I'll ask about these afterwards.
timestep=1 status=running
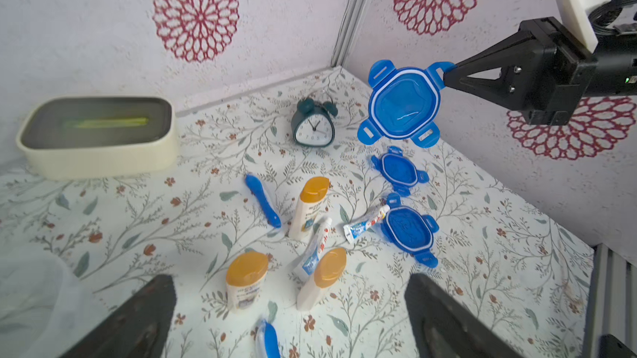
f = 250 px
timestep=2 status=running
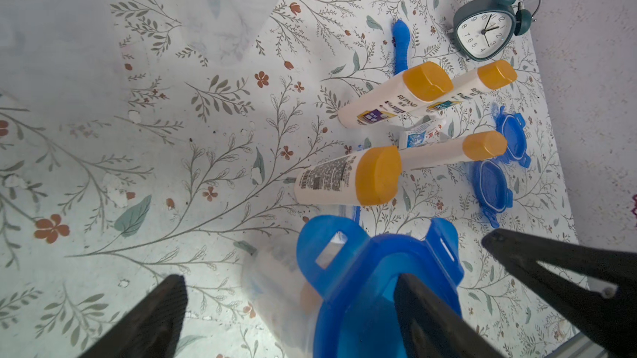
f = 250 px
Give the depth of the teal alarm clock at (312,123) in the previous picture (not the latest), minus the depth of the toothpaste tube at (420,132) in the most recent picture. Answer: 5 inches
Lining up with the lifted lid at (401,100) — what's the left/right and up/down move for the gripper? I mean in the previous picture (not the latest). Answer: 5 inches to the right, 0 inches up
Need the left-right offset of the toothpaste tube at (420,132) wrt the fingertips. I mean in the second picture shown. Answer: 7 inches to the right
